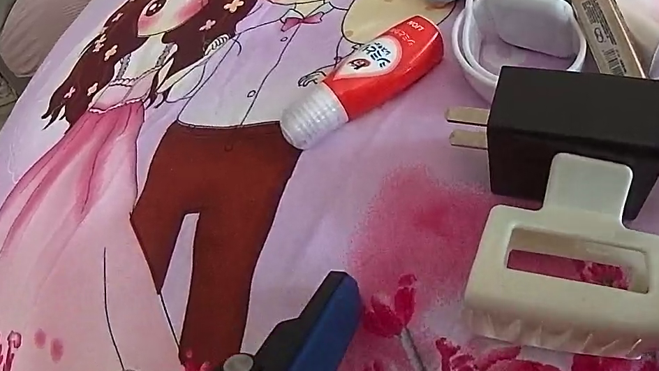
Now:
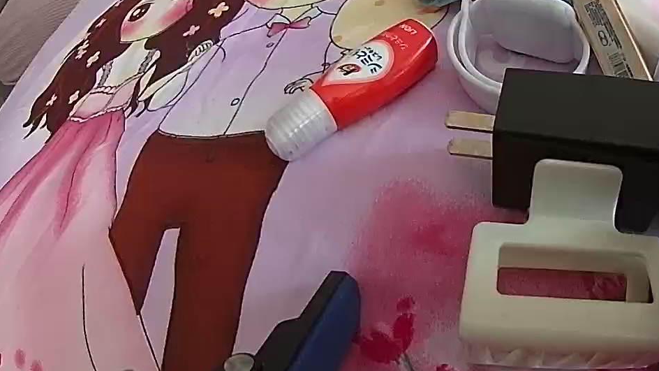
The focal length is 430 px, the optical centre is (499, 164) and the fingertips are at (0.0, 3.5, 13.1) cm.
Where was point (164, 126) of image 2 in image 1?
[183, 116]
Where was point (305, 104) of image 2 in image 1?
[318, 96]
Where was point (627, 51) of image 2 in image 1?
[622, 47]
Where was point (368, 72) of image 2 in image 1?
[378, 66]
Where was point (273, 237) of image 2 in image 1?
[286, 221]
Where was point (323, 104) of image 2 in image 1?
[335, 96]
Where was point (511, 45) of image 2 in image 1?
[513, 40]
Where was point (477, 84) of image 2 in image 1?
[478, 78]
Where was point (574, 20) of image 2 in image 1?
[572, 18]
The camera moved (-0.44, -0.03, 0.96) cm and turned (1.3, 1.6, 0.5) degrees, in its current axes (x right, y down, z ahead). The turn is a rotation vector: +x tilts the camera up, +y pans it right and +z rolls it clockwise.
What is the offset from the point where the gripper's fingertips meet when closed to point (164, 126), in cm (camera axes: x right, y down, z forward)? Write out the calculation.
Match in image 1: (183, 116)
Lens distortion: too large to triangulate
Estimated depth: about 15.3 cm
Right of the camera: about -15.4 cm
Down from the camera: about -1.8 cm
Offset = (right, down, depth) - fingertips = (-15.4, -1.8, 15.3) - (0.0, 3.5, 13.1) = (-15.4, -5.3, 2.2) cm
Is that point where the fingertips would close? no
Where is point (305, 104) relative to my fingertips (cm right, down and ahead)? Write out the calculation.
Match in image 1: (318, 96)
Lens distortion: too large to triangulate
Estimated depth: about 14.0 cm
Right of the camera: about -6.9 cm
Down from the camera: about -2.1 cm
Offset = (right, down, depth) - fingertips = (-6.9, -2.1, 14.0) - (0.0, 3.5, 13.1) = (-6.9, -5.6, 0.9) cm
Is that point where the fingertips would close? no
